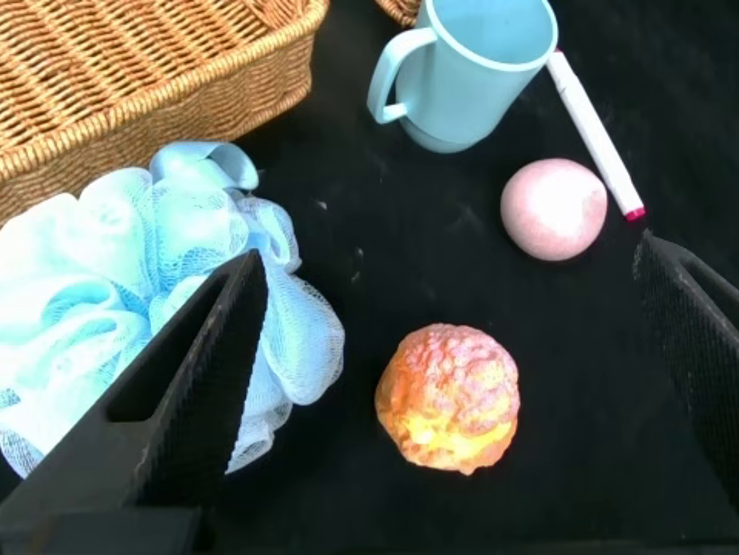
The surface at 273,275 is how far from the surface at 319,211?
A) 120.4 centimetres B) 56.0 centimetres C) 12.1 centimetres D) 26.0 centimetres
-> C
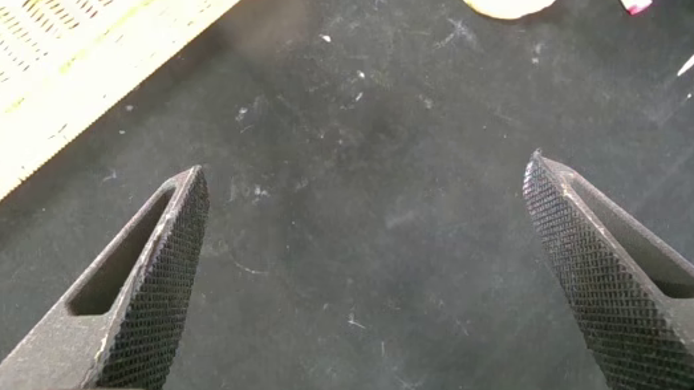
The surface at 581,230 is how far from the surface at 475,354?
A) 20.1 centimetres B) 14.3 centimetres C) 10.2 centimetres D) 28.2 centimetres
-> A
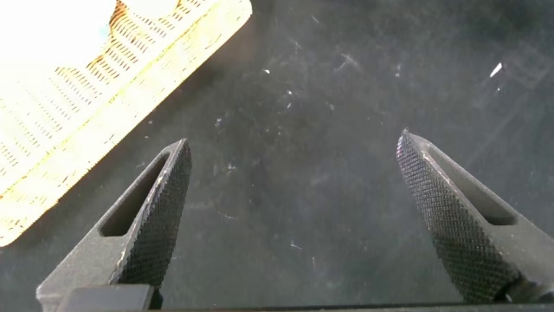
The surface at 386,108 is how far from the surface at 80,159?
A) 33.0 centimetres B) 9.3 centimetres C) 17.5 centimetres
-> A
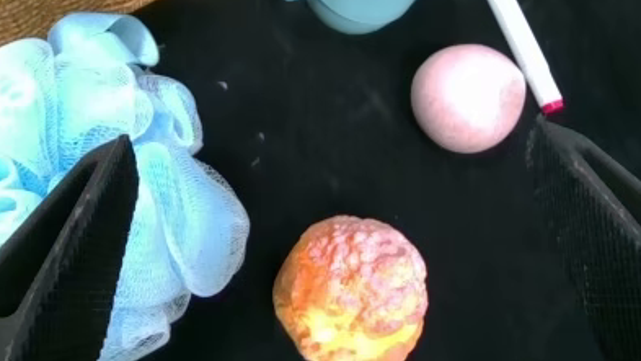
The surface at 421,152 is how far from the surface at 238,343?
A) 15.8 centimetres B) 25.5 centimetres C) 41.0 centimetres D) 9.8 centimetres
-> A
